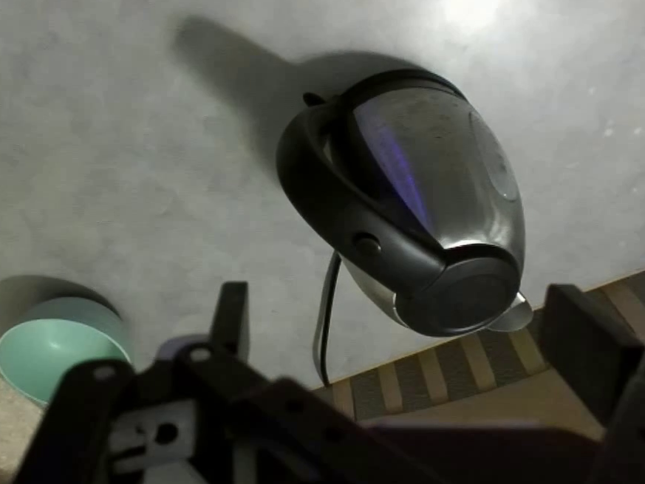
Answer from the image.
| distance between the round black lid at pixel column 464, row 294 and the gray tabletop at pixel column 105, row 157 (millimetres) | 369 |
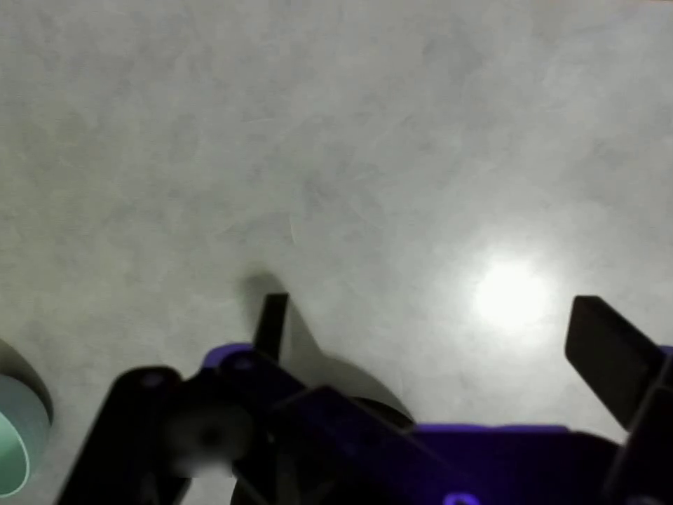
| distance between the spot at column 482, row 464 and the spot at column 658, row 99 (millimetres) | 392 |
